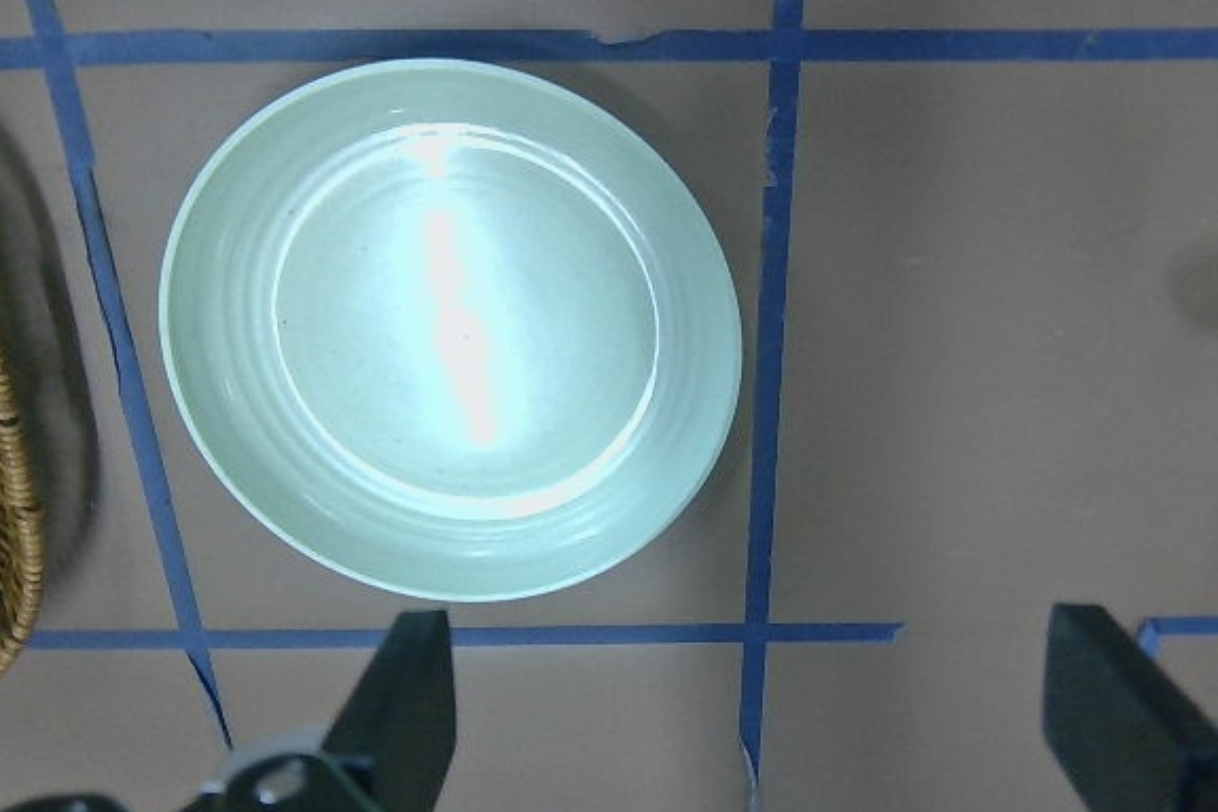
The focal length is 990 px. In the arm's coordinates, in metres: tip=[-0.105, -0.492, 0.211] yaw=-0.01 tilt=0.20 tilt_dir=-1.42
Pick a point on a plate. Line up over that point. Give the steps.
Plate: at (450, 310)
Spot straight below the gripper: (701, 282)
Error right in the picture ≈ -0.089 m
Error up in the picture ≈ -0.012 m
Picture right, in the arm's axes = (cos(yaw), sin(yaw)) = (cos(-0.01), sin(-0.01)) = (1.000, -0.010)
Picture up, in the arm's axes = (-sin(yaw), cos(yaw)) = (0.010, 1.000)
Move = error right × picture right + error up × picture up = -0.089 × (1.000, -0.010) + (-0.012) × (0.010, 1.000) = (-0.089, -0.011) m
New position = tip + move = (-0.105, -0.492) + (-0.089, -0.011) = (-0.194, -0.503) m
Length of the move = √((-0.089)² + (-0.011)²) = 0.090 m
Lined up before the move (within 0.02 m)? 0.090 ≥ 0.02, so no
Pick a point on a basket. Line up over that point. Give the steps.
Basket: at (11, 516)
Spot straight below the gripper: (701, 282)
Error right in the picture ≈ -0.245 m
Error up in the picture ≈ -0.073 m
Picture right, in the arm's axes = (cos(yaw), sin(yaw)) = (cos(-0.01), sin(-0.01)) = (1.000, -0.010)
Picture up, in the arm's axes = (-sin(yaw), cos(yaw)) = (0.010, 1.000)
Move = error right × picture right + error up × picture up = -0.245 × (1.000, -0.010) + (-0.073) × (0.010, 1.000) = (-0.246, -0.071) m
New position = tip + move = (-0.105, -0.492) + (-0.246, -0.071) = (-0.351, -0.563) m
Length of the move = √((-0.246)² + (-0.071)²) = 0.256 m
Lined up before the move (within 0.02 m)? 0.256 ≥ 0.02, so no
